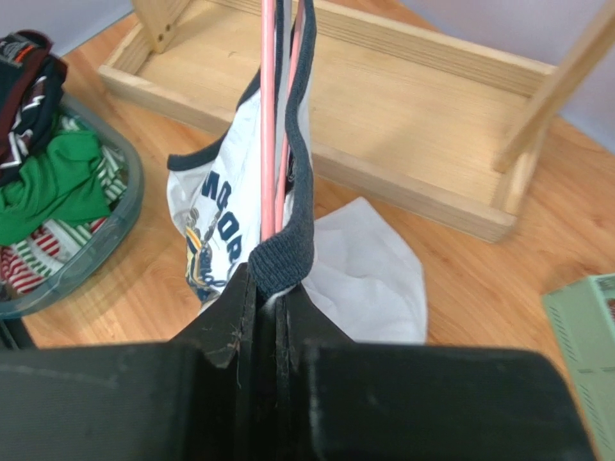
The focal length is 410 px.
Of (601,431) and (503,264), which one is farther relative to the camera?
(503,264)

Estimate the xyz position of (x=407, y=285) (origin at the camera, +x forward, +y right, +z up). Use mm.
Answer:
(481, 112, -63)

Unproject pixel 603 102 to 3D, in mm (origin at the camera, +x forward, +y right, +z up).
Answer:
(540, 364, 158)

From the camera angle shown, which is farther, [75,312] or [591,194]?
[591,194]

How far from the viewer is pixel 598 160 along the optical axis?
0.55 m

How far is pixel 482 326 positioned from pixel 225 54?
1.680ft

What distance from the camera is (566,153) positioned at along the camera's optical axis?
556 mm

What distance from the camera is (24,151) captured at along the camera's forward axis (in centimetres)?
45.9

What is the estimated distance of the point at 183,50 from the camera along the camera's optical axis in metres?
0.62

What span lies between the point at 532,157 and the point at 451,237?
126 millimetres

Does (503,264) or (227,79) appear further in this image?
(227,79)

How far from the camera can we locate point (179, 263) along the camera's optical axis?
0.50 m

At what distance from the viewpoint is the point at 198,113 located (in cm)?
53.2

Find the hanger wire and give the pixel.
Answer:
(268, 116)

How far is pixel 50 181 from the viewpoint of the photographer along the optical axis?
1.562 ft

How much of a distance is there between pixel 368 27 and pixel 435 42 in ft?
0.31

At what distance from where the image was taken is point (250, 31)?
2.083 ft

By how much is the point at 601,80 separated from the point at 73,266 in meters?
0.65
